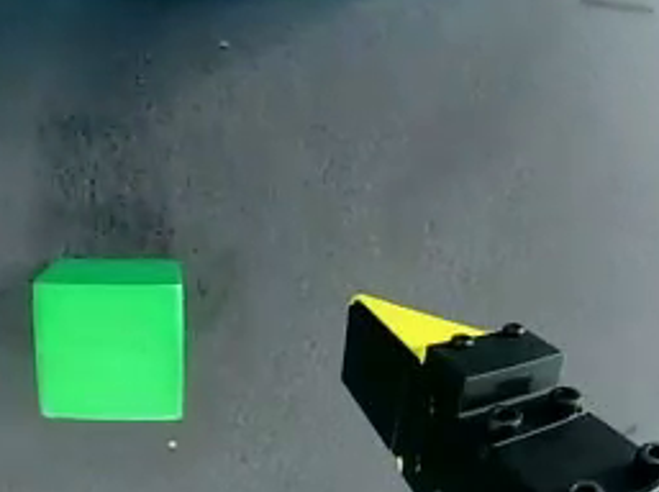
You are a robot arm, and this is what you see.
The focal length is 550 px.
For my depth test, please say which of point (393, 416) and point (437, 239) is the farther object. Answer: point (437, 239)
From this vantage point, how far off is point (216, 293) (millimeters)? A rough figure will do. Answer: 133 mm
How far is point (339, 178) from where the picture was taken (millimeters)? A rough figure will do. Answer: 138 mm
